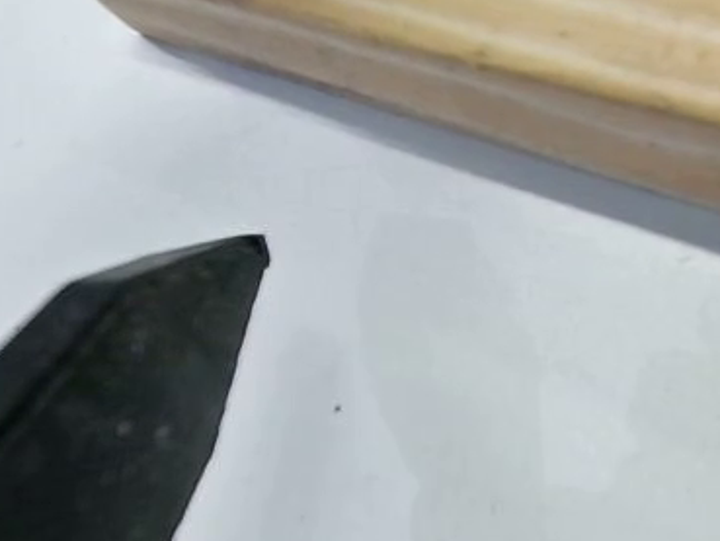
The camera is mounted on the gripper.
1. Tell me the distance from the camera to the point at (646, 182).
9.4 centimetres.
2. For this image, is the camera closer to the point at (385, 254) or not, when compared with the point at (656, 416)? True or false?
False.
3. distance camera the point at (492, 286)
10.7 centimetres.
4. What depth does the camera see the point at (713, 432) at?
8.5 centimetres.
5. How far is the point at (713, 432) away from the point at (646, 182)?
4.1 centimetres.
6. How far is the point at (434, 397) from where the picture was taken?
10.7 centimetres.
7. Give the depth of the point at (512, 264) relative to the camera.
10.7 centimetres.
